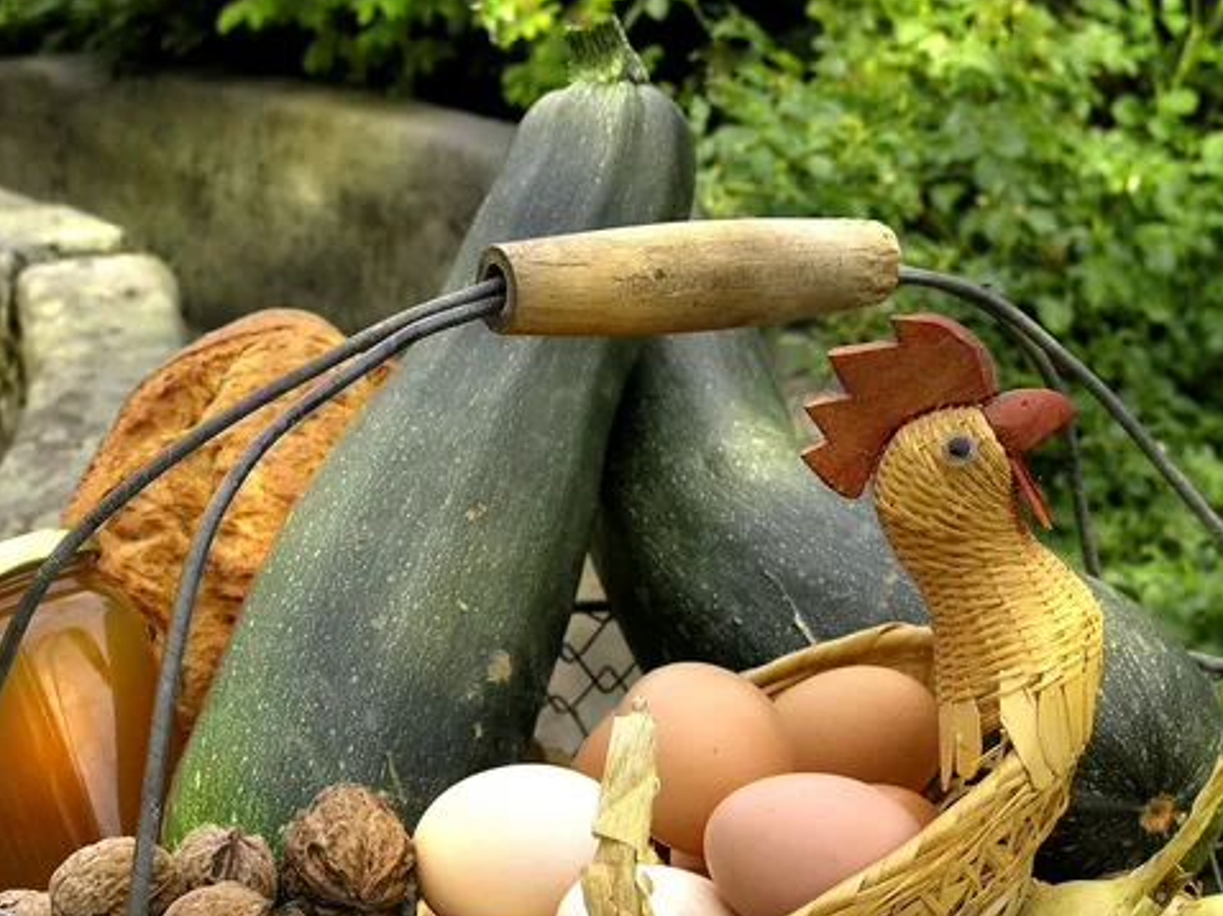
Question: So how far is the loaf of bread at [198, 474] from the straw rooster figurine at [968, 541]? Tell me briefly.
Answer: Around 35.2 cm, point to point.

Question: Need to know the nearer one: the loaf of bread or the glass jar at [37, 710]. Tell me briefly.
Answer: The glass jar is closest.

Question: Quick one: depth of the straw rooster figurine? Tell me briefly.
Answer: Estimated at 85.5 cm.

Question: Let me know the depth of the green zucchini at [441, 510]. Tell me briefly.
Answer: About 102.8 cm from the camera.

